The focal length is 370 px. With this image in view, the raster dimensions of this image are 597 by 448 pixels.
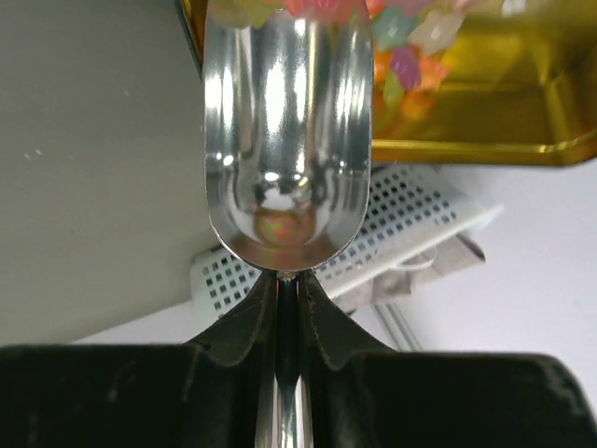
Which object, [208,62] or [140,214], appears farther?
[140,214]

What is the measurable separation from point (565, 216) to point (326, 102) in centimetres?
42.1

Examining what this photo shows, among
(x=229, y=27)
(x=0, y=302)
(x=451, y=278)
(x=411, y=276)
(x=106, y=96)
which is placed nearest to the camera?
(x=229, y=27)

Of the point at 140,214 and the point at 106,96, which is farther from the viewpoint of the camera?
the point at 140,214

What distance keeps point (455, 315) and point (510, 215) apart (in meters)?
0.19

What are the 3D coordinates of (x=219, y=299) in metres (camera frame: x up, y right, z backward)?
(-0.069, -0.075, -0.348)

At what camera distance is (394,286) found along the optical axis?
19.89 inches

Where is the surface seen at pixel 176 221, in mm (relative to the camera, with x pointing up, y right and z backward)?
(5, -100, -300)

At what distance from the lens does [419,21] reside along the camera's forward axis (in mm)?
155

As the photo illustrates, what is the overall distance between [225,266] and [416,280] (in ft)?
0.84

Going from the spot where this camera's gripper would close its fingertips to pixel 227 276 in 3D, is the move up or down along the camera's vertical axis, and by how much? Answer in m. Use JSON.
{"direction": "down", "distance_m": 0.029}

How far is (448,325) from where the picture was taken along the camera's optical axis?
582 mm

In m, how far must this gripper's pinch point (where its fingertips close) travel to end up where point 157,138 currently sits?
0.12

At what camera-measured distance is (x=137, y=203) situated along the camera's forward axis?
0.25 m

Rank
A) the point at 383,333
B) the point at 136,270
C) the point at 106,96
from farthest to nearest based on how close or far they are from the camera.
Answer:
the point at 383,333 → the point at 136,270 → the point at 106,96

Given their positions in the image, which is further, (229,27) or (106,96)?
(106,96)

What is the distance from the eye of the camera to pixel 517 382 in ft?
0.11

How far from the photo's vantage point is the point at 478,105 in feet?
0.62

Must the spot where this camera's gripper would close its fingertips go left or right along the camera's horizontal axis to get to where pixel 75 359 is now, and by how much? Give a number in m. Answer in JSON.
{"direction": "left", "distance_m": 0.017}

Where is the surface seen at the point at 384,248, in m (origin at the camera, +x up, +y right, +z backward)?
(-0.020, 0.081, -0.341)

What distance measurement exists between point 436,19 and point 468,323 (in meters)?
0.50

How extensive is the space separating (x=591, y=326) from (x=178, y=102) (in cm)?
49.0

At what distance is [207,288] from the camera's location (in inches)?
14.08

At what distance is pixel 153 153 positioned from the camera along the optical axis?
21.6 centimetres

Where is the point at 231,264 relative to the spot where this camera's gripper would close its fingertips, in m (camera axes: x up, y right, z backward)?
(-0.017, -0.063, -0.216)

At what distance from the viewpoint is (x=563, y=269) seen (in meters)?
0.42

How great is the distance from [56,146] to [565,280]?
508 mm
